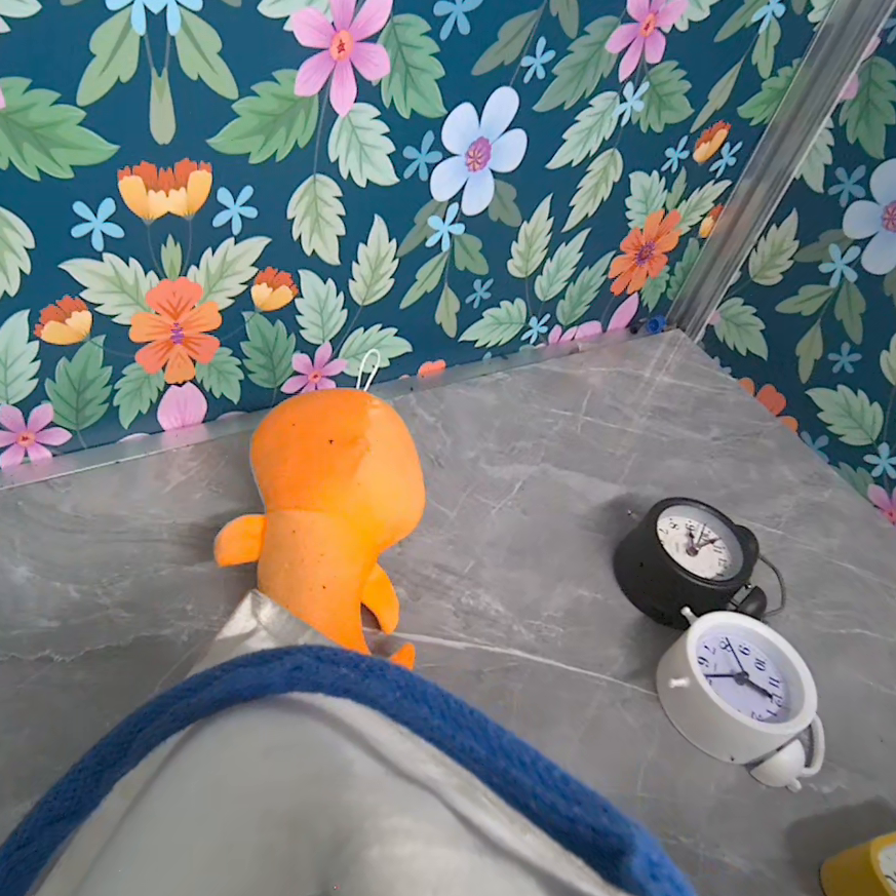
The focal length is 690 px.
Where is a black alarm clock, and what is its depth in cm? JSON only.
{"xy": [688, 556], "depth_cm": 49.5}
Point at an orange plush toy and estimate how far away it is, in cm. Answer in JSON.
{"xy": [339, 471], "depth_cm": 43.4}
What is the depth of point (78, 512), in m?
0.50
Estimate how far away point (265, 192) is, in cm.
47.2
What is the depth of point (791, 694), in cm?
44.7
